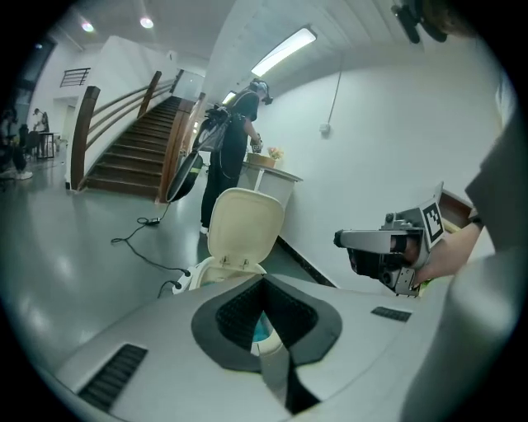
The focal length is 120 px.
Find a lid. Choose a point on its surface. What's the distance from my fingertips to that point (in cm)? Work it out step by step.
Where the fingertips would meet: pixel (272, 268), depth ≈ 11.0 cm
Lid: pixel (246, 222), depth ≈ 33.8 cm
Ahead = object depth - fingertip depth = 33.8 - 11.0 = 22.8 cm
Right of the fingertips ≈ -5.7 cm
Down from the fingertips ≈ -2.4 cm
Total distance = √(ahead² + right² + down²) = √(22.8² + (-5.7)² + (-2.4)²) = 23.6 cm
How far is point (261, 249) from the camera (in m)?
0.384
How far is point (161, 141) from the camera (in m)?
1.644
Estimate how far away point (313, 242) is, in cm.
110.9
